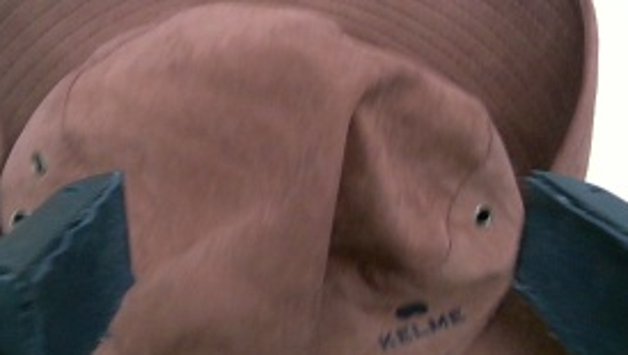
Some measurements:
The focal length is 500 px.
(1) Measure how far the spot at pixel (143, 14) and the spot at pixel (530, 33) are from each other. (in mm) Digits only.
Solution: 182
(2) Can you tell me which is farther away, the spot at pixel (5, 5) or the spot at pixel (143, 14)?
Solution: spot at pixel (143, 14)
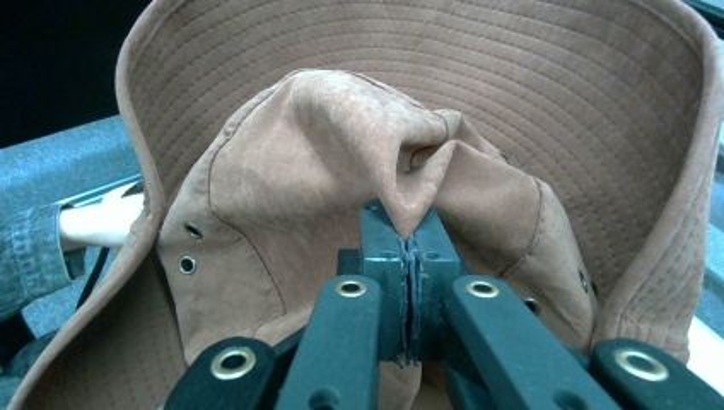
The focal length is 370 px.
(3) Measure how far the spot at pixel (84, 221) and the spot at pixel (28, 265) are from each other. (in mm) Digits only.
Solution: 65
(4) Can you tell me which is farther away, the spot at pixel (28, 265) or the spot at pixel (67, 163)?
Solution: spot at pixel (67, 163)
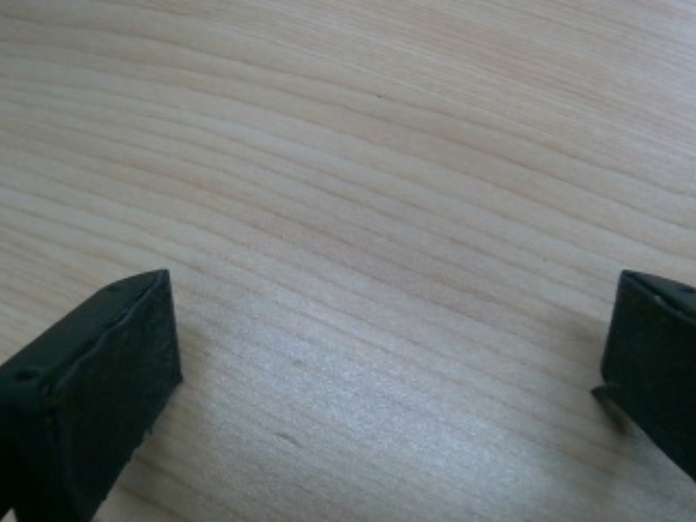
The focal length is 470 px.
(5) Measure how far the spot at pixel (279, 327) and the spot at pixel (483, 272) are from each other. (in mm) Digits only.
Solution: 54
